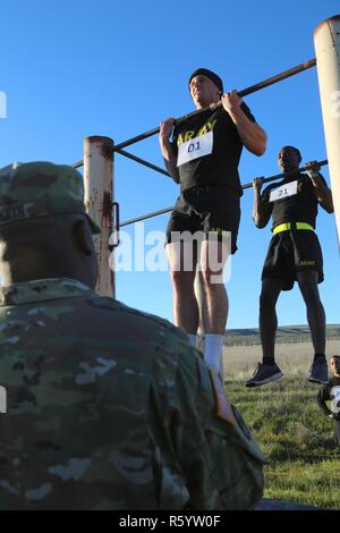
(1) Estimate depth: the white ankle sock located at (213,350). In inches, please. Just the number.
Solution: 188.0
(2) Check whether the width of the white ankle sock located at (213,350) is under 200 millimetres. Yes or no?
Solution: Yes
